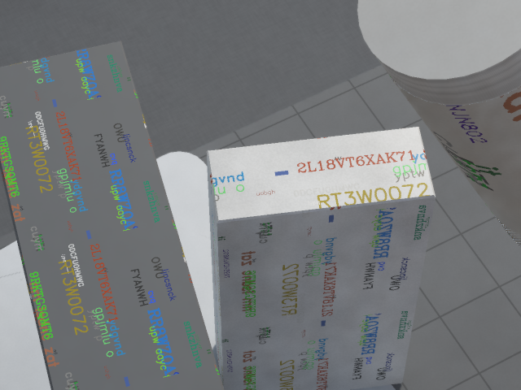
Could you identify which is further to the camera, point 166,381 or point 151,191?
point 151,191

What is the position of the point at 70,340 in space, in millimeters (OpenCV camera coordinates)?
(-64, 49, 526)

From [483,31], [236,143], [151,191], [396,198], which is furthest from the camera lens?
[236,143]

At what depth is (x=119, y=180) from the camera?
560 millimetres

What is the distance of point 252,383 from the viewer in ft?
2.627

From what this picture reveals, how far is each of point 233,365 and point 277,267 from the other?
95 millimetres

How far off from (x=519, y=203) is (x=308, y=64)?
1.427 m

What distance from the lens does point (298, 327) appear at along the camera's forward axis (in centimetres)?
75.5

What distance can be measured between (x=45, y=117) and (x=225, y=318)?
0.194m

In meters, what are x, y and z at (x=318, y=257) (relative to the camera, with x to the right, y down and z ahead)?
(0.026, 0.028, 0.701)

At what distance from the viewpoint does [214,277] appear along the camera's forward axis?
0.754 metres

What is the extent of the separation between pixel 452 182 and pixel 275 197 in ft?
0.811

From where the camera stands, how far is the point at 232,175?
676mm

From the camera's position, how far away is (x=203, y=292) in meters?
0.855

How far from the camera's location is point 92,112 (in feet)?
1.891

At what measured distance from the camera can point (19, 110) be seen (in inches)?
22.71

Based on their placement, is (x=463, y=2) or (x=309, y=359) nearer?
(x=463, y=2)
